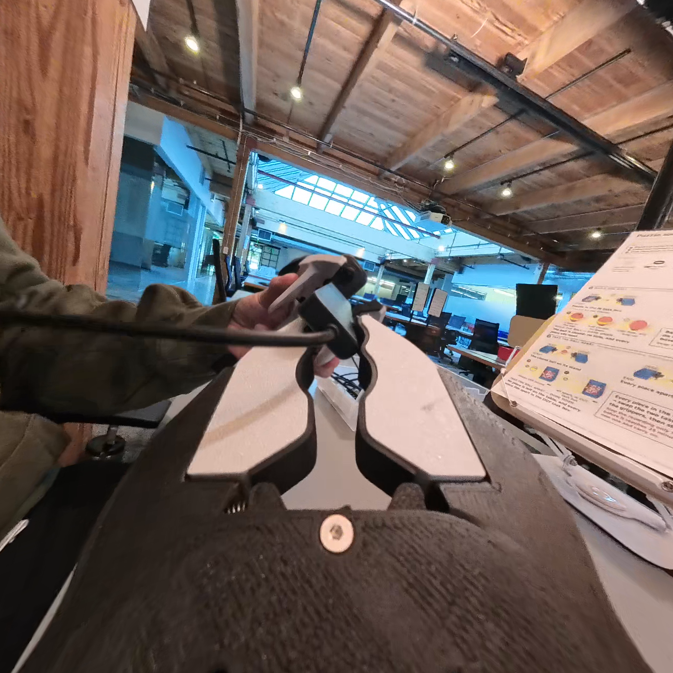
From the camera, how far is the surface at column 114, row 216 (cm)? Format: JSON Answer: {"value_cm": 80.2}
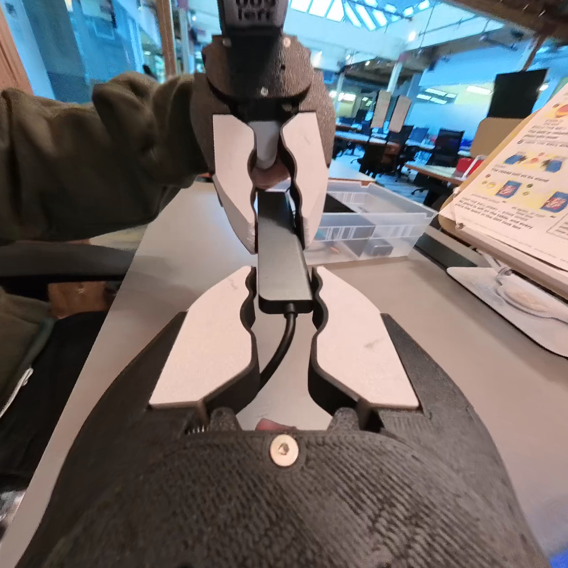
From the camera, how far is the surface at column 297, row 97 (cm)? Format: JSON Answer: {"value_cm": 16.4}
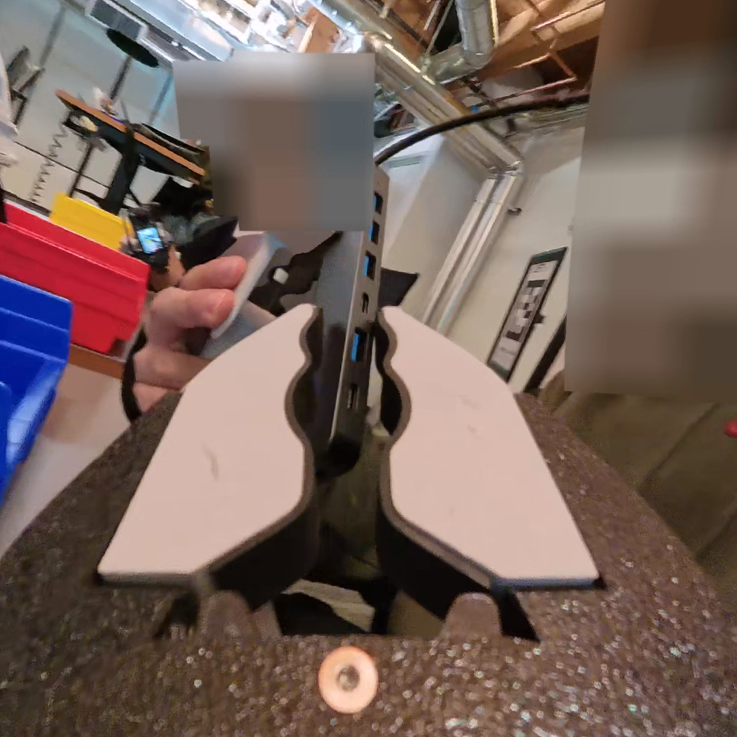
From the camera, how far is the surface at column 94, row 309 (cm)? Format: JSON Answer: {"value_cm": 55.8}
